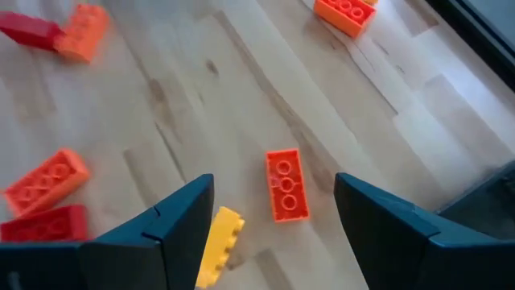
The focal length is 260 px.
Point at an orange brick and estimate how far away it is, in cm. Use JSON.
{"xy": [287, 184], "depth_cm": 24.0}
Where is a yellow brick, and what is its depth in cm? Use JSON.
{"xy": [219, 245], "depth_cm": 21.6}
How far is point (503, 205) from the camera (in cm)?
23.1
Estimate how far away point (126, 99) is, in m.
0.290
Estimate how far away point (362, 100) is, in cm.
28.7
